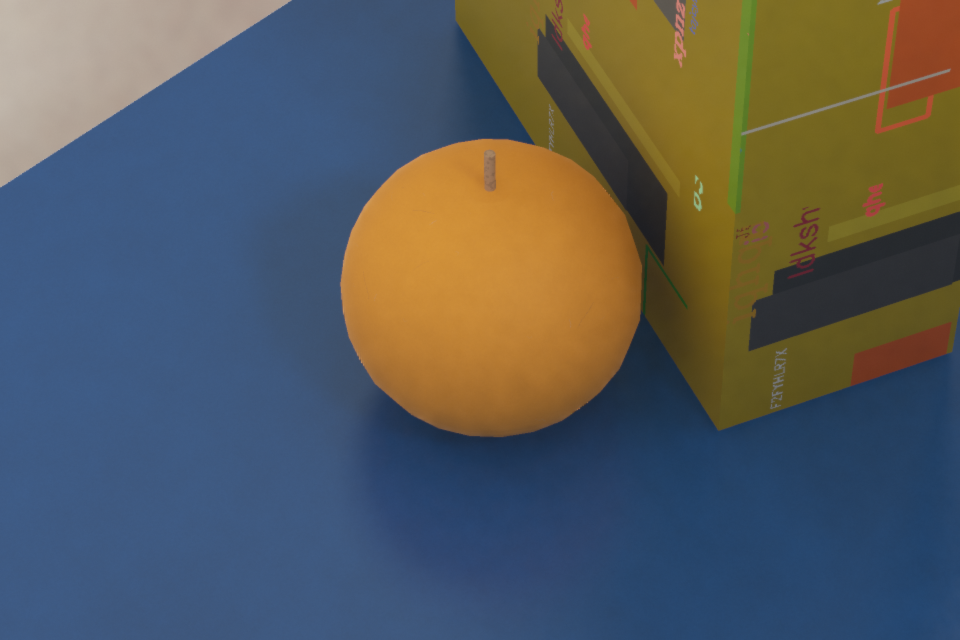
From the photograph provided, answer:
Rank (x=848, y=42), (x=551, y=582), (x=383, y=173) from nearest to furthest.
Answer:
(x=848, y=42) < (x=551, y=582) < (x=383, y=173)

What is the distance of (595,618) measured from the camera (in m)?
0.580

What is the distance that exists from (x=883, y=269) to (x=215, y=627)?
0.168 metres

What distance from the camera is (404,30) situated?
28.10 inches

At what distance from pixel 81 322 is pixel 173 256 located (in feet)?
0.098

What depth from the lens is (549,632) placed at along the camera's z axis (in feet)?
1.895

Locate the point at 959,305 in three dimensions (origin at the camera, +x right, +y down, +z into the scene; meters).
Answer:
(0.111, -0.003, 0.619)

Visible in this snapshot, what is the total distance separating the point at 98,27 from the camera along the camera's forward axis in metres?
0.861

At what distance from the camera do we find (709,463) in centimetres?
60.9

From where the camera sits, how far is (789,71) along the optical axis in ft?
1.771

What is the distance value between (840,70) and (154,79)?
1.297 feet

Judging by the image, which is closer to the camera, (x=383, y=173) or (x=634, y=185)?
(x=634, y=185)

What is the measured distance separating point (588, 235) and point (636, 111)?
0.123 ft

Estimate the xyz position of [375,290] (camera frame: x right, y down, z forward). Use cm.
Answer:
(-2.3, -0.6, 58.3)

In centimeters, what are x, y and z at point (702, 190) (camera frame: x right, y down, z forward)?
(4.8, -2.8, 57.8)

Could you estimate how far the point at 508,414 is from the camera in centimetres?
58.6

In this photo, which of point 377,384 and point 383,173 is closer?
point 377,384

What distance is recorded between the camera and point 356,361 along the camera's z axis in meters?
0.632

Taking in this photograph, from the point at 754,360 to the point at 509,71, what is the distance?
0.122 meters

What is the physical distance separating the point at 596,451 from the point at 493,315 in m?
0.056

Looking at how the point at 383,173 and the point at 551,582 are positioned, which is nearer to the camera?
the point at 551,582

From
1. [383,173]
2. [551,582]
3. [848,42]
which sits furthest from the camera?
[383,173]

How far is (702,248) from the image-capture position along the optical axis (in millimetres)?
589
